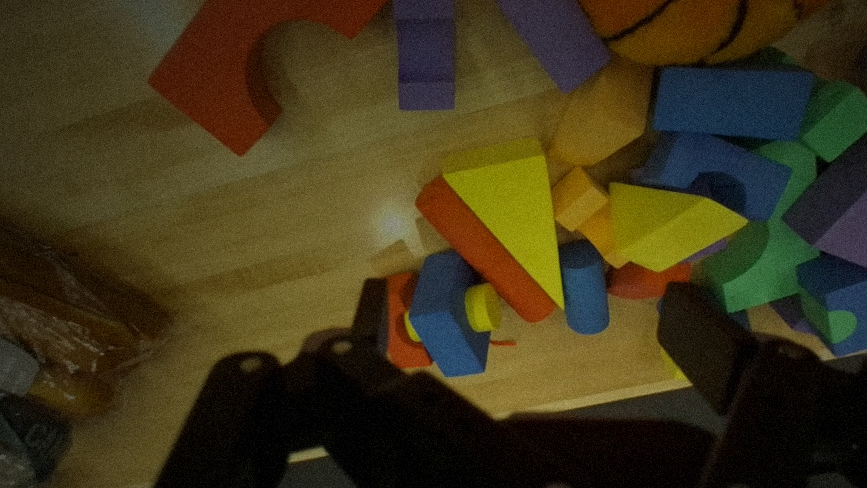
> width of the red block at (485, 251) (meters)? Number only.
0.031
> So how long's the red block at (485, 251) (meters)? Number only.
0.155
